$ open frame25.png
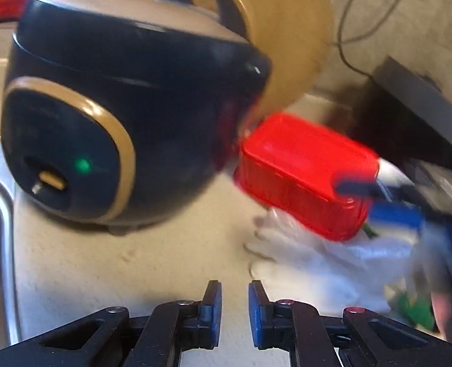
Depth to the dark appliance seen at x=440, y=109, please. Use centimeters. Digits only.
43.4
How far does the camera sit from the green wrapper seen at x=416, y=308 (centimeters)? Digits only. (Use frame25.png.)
30.8
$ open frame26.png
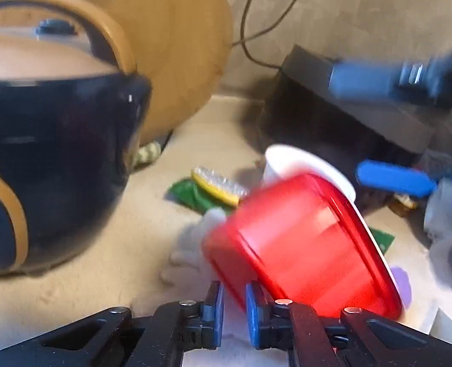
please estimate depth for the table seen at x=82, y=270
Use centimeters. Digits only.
28.4
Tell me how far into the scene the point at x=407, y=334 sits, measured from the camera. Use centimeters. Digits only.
7.0
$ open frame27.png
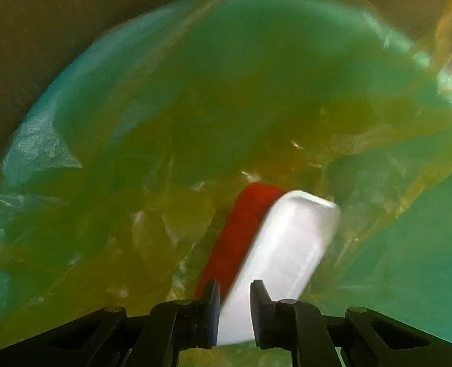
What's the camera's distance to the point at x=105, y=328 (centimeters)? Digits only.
7.4
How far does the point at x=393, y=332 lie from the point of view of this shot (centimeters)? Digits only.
7.2
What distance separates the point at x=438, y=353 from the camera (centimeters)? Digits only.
5.5
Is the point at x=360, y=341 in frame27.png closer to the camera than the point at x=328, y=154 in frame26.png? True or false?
true
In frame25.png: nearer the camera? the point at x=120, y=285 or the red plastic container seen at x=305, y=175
point at x=120, y=285
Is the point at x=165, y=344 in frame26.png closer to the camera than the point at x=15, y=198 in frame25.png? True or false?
true
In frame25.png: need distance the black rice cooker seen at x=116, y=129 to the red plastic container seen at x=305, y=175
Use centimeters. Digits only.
23.2
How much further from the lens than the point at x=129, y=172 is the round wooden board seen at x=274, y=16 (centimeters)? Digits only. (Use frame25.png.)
21.3
